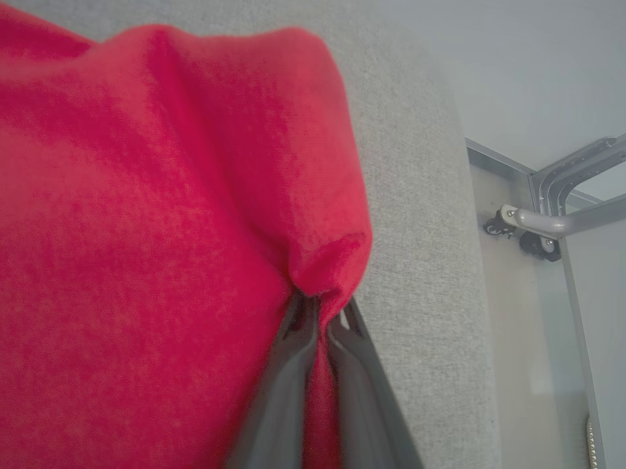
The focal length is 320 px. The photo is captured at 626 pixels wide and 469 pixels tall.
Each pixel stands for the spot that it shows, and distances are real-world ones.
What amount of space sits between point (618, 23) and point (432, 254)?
1.813 feet

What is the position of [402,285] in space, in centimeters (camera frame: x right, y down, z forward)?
(4.1, 2.4, 14.7)

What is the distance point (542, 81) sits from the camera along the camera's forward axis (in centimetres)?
54.1

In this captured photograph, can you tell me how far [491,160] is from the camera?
75.8 centimetres

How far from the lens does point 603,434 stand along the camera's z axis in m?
0.50

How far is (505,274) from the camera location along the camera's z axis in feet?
2.31

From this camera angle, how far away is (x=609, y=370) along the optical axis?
21.65 inches

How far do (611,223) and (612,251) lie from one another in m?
0.06

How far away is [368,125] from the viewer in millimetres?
167

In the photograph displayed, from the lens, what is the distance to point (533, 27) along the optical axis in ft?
1.52

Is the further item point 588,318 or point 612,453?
point 588,318

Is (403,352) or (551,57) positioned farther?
(551,57)

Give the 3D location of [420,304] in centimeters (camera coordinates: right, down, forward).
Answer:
(5.1, 3.3, 14.9)

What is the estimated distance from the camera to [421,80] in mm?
212

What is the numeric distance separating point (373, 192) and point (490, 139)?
25.69 inches

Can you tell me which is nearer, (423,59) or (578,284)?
(423,59)

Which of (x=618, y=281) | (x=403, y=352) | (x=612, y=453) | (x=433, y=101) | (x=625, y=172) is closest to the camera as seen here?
(x=403, y=352)

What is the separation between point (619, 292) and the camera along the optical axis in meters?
0.58

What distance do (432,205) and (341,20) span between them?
0.384ft

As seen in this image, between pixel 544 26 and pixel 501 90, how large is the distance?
4.56 inches

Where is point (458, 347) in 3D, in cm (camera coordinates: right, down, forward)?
(7.1, 5.5, 15.1)

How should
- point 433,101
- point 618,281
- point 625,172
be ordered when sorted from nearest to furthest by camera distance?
1. point 433,101
2. point 618,281
3. point 625,172

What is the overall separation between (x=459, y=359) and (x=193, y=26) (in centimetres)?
18.9
